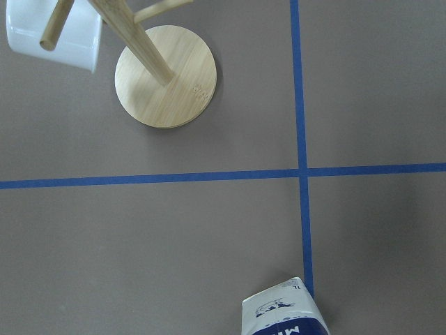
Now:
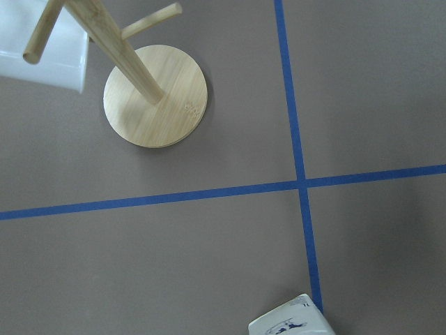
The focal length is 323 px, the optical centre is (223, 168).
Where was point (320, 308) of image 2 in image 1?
[311, 291]
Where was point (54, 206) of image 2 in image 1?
[63, 179]
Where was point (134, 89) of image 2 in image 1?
[144, 69]
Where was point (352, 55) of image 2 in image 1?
[364, 46]
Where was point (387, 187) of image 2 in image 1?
[387, 181]
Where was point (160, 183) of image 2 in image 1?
[166, 163]
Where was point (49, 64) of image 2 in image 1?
[63, 44]
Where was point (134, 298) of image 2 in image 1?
[136, 269]
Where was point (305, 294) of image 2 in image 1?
[297, 278]
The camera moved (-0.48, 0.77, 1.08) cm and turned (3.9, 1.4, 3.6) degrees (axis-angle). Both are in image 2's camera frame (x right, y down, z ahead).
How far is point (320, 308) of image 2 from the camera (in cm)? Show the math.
Same point in image 1: (311, 291)
Lens distortion: small
Without the rotation = (311, 291) rotated by (-3.9, -1.4, -3.6) degrees = (313, 310)
Parallax in x = 313 − 320 = -7 px, too small to triangulate
Estimated depth ≈ 35.3 cm
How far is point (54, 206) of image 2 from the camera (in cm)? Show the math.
Same point in image 1: (63, 179)
Lens distortion: small
Without the rotation = (63, 179) rotated by (-3.9, -1.4, -3.6) degrees = (54, 212)
Parallax in y = 212 − 206 = 6 px, too small to triangulate
Estimated depth ≈ 38.9 cm
